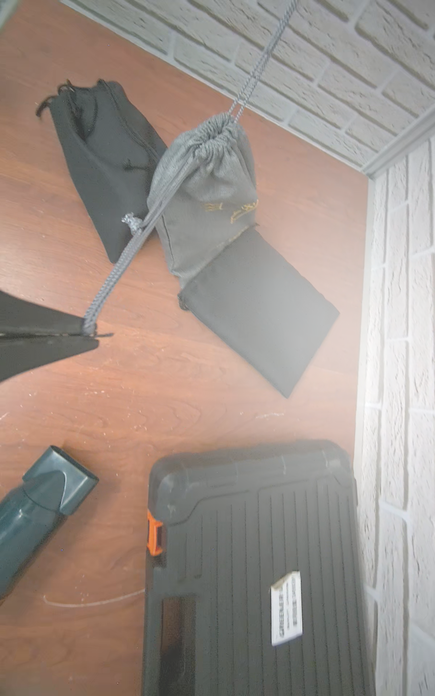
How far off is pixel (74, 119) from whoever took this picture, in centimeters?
30.9cm

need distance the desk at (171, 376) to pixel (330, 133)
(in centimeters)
69.6cm

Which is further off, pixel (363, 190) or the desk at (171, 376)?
Pixel (363, 190)

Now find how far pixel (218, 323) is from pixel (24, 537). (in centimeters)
32.2cm

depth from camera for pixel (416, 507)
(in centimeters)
39.0cm

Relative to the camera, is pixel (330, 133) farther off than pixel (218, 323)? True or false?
True

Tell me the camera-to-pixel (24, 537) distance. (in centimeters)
24.0cm

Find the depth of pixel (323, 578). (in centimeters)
32.1cm

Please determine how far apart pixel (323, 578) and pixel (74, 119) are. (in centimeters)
66.5cm

